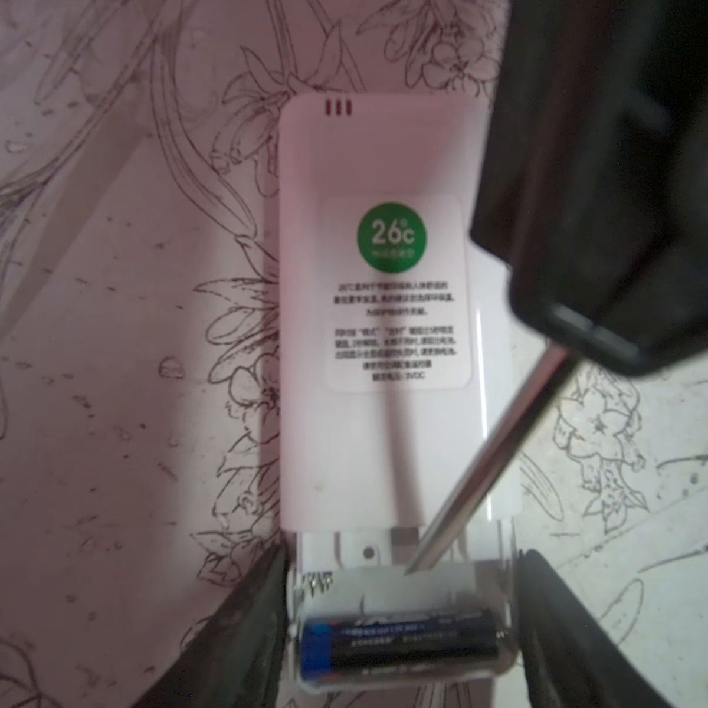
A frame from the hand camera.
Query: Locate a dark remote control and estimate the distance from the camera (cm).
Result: not visible
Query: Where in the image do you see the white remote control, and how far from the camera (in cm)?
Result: x=379, y=441, 8.5 centimeters
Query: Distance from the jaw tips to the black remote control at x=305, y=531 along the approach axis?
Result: not visible
